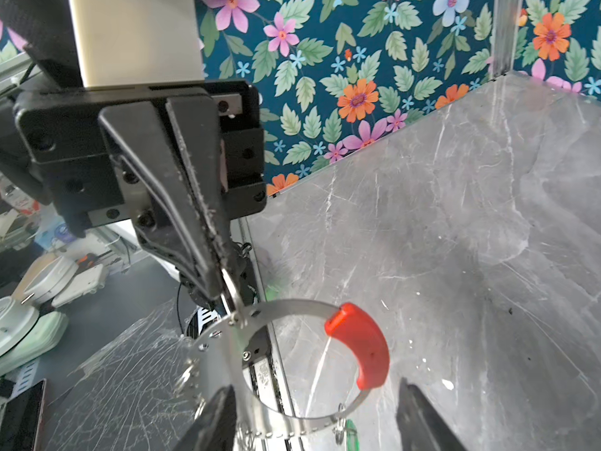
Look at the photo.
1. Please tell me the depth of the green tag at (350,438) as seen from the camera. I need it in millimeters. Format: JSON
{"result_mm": 348}
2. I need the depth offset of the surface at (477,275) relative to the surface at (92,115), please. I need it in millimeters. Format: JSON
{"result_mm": 303}
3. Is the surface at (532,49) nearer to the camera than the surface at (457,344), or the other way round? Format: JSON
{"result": "surface at (457,344)"}
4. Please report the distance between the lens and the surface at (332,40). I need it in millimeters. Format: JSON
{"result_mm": 634}
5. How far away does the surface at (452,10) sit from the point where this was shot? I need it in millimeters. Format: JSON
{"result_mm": 660}
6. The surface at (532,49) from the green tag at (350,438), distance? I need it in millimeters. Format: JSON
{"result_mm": 825}
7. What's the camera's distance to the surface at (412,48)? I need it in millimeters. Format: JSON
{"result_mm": 686}
